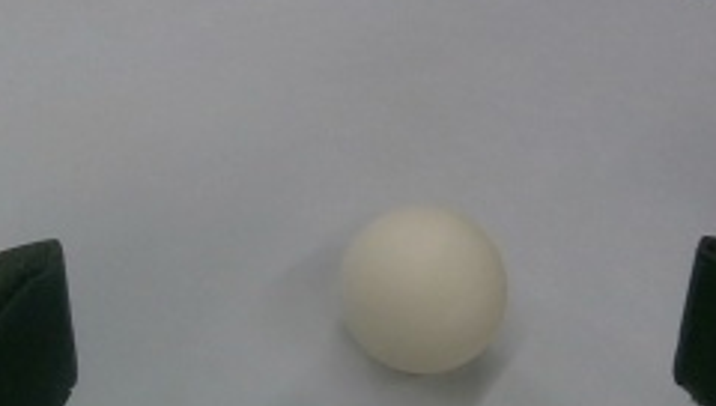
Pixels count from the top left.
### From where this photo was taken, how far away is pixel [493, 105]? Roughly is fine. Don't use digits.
twenty-six centimetres

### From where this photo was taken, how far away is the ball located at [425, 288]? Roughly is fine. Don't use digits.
fourteen centimetres

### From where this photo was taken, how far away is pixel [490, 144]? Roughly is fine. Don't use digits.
twenty-four centimetres

